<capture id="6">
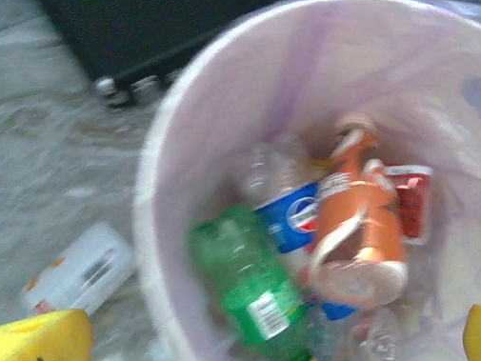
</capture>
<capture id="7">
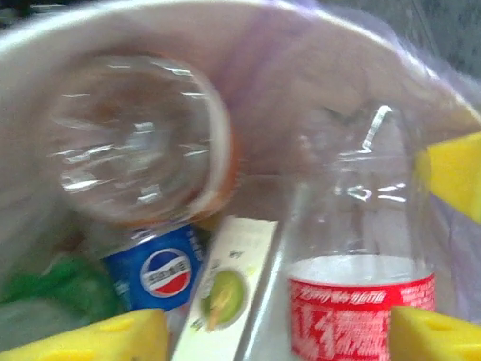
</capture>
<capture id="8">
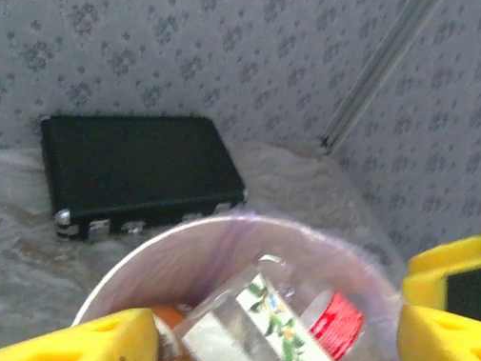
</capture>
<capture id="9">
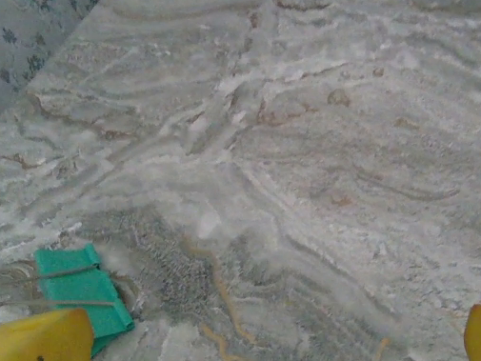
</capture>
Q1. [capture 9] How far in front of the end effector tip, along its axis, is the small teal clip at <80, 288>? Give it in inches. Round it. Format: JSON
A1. {"answer_in": 2}

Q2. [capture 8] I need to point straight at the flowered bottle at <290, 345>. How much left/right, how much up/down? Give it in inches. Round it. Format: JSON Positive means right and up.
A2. {"right_in": 0, "up_in": -5}

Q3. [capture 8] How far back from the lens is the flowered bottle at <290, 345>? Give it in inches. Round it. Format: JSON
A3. {"answer_in": 9}

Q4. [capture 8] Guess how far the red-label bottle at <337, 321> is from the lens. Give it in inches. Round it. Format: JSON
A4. {"answer_in": 11}

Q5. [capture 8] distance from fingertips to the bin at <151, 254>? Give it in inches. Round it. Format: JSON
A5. {"answer_in": 7}

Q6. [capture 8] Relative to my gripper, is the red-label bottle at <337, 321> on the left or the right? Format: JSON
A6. {"answer": "right"}

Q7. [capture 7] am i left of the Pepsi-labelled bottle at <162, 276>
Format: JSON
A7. {"answer": false}

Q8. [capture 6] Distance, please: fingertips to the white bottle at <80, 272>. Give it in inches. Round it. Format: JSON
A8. {"answer_in": 14}

